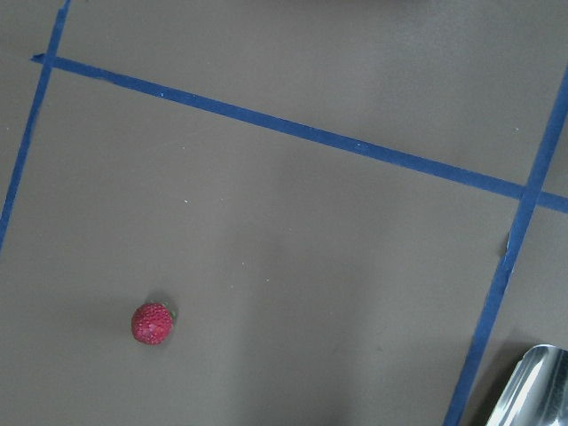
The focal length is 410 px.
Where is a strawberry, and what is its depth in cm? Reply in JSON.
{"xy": [153, 321], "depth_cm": 30.7}
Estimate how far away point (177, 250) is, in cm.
32.9
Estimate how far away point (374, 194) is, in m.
0.300
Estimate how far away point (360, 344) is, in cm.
30.2
